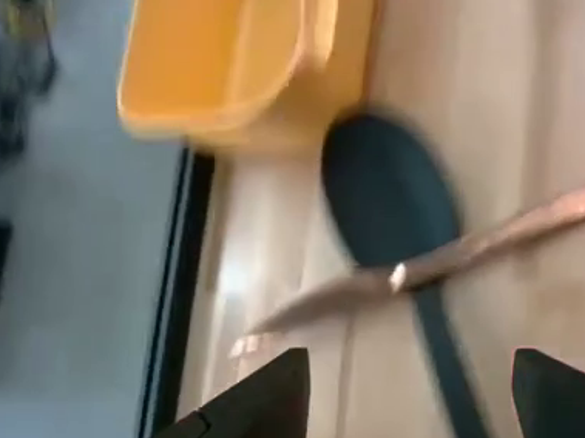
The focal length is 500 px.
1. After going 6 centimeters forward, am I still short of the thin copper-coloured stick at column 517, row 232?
yes
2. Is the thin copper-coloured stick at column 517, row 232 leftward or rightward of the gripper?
right
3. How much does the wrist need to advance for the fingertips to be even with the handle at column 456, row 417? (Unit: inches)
3.7 inches
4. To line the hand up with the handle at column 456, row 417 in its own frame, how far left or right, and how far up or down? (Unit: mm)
right 29 millimeters, then down 78 millimeters
